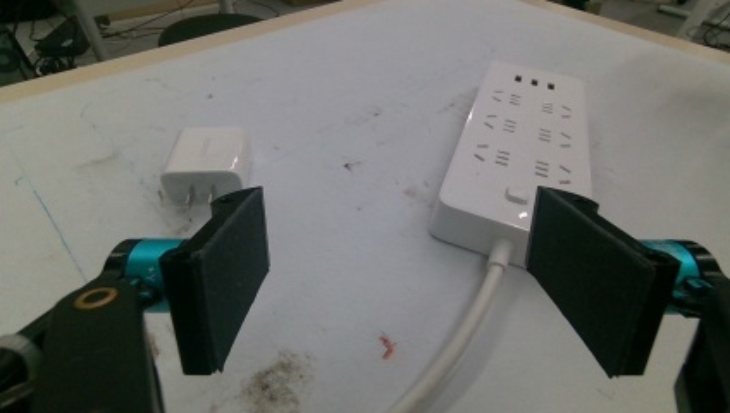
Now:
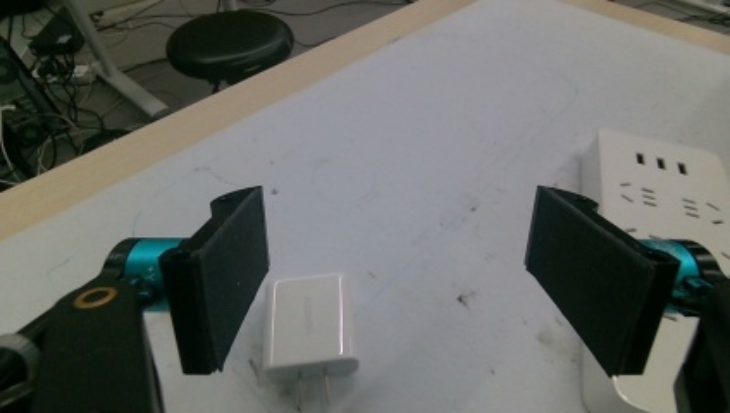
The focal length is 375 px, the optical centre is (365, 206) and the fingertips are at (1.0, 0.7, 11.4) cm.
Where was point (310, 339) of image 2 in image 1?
[204, 160]
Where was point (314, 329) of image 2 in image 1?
[208, 155]
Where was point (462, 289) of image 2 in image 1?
[349, 160]
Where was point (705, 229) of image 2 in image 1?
[553, 120]
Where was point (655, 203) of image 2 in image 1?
[518, 103]
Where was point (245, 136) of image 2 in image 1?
[195, 63]
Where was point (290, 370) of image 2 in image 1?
[183, 183]
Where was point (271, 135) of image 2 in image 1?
[218, 63]
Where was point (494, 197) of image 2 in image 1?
[397, 108]
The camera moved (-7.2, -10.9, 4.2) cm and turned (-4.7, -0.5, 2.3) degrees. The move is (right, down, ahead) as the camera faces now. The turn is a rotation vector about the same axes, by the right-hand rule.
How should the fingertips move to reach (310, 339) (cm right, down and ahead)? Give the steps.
Same point in image 1: (204, 160)
Lens distortion: small
Corrected for the turn = (204, 160) rotated by (4.7, 0.5, -2.3) degrees = (203, 135)
Shift in y = 135 − 339 = -204 px
Pixels from centre = 135 − 206 = -71 px
Depth = (focal length × move down − pixels from centre × move ahead) ÷ shift = (375 × (-10.9) − (-71) × 4.2) ÷ (-204) = (-4087.5 − (-298.2)) ÷ (-204) = -3789.3 ÷ (-204) = 18.6 cm
Right of the camera = (x − centre x) × depth ÷ focal length = (310 − 365) × 18.6 ÷ 375 = -2.7 cm
Down from the camera = (y − centre y) × depth ÷ focal length = (339 − 206) × 18.6 ÷ 375 = 6.6 cm
From the fingertips = (right, down, depth) − fingertips = (-2.7, 6.6, 18.6) − (1.0, 0.7, 11.4) = (-3.7, 5.9, 7.2) cm
If I closed now, would that point be between the fingertips? no
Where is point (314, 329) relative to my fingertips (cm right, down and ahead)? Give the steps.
Same point in image 1: (208, 155)
Lens distortion: small
Corrected for the turn = (208, 155) rotated by (4.7, 0.5, -2.3) degrees = (207, 130)
Shift in y = 130 − 329 = -199 px
Pixels from centre = 130 − 206 = -76 px
Depth = (focal length × move down − pixels from centre × move ahead) ÷ shift = (375 × (-10.9) − (-76) × 4.2) ÷ (-199) = (-4087.5 − (-319.2)) ÷ (-199) = -3768.3 ÷ (-199) = 18.9 cm
Right of the camera = (x − centre x) × depth ÷ focal length = (314 − 365) × 18.9 ÷ 375 = -2.6 cm
Down from the camera = (y − centre y) × depth ÷ focal length = (329 − 206) × 18.9 ÷ 375 = 6.2 cm
From the fingertips = (right, down, depth) − fingertips = (-2.6, 6.2, 18.9) − (1.0, 0.7, 11.4) = (-3.6, 5.5, 7.5) cm
If I closed now, would that point be between the fingertips? no
